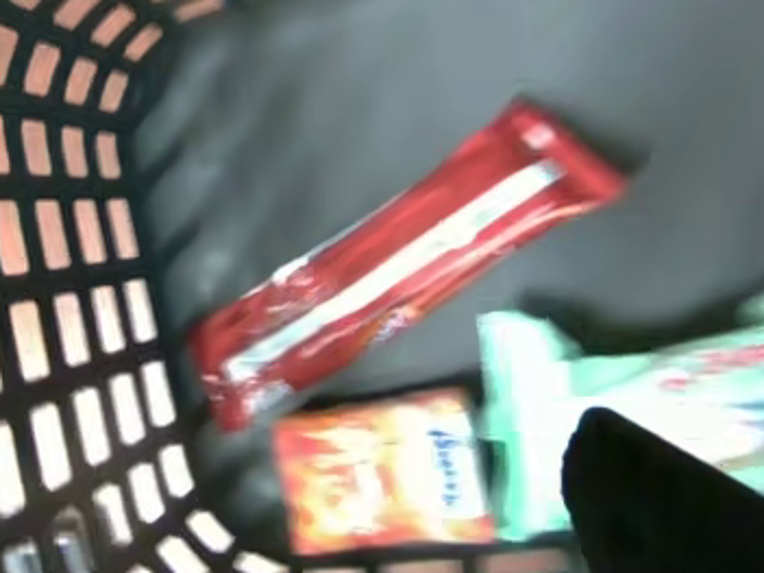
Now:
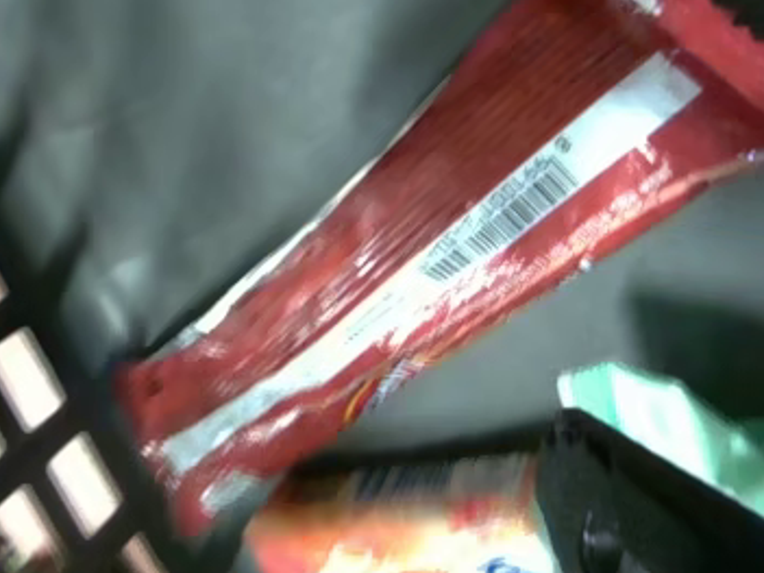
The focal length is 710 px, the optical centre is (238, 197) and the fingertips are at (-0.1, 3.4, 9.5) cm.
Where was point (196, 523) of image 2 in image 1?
[235, 426]
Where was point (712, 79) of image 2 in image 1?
[567, 169]
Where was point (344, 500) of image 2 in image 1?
[342, 408]
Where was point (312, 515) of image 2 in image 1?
[322, 415]
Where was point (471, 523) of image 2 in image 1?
[423, 407]
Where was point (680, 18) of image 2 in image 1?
[559, 141]
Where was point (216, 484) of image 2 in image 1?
[263, 389]
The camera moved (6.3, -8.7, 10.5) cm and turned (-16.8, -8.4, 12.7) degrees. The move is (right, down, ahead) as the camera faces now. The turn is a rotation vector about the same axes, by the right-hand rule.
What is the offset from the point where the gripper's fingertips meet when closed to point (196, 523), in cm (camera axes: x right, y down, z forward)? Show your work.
In image 1: (235, 426)
Lens distortion: small
Without the rotation = (235, 426) rotated by (16.8, 8.4, -12.7) degrees = (364, 197)
Shift in y = 197 - 523 = -326 px
Pixels from centre = 197 - 197 = 0 px
Depth = (focal length × move down - pixels from centre × move ahead) / shift = (710 × (-8.7) - 0 × 10.5) / (-326) = (-6177 - 0) / (-326) = -6177 / (-326) = 18.9 cm
Right of the camera = (x - centre x) × depth / focal length = (196 - 238) × 18.9 / 710 = -1.1 cm
Down from the camera = (y - centre y) × depth / focal length = (523 - 197) × 18.9 / 710 = 8.7 cm
From the fingertips = (right, down, depth) - fingertips = (-1.1, 8.7, 18.9) - (-0.1, 3.4, 9.5) = (-1.0, 5.3, 9.4) cm
Between the fingers? no
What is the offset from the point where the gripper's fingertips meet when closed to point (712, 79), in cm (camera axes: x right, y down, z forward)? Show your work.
In image 1: (567, 169)
Lens distortion: small
Without the rotation = (567, 169) rotated by (16.8, 8.4, -12.7) degrees = (693, -159)
Shift in y = -159 - 79 = -238 px
Pixels from centre = -159 - 197 = -356 px
Depth = (focal length × move down - pixels from centre × move ahead) / shift = (710 × (-8.7) - (-356) × 10.5) / (-238) = (-6177 - (-3738)) / (-238) = -2439 / (-238) = 10.2 cm
Right of the camera = (x - centre x) × depth / focal length = (712 - 238) × 10.2 / 710 = 6.8 cm
Down from the camera = (y - centre y) × depth / focal length = (79 - 197) × 10.2 / 710 = -1.7 cm
From the fingertips = (right, down, depth) - fingertips = (6.8, -1.7, 10.2) - (-0.1, 3.4, 9.5) = (6.9, -5.1, 0.7) cm
Between the fingers? no
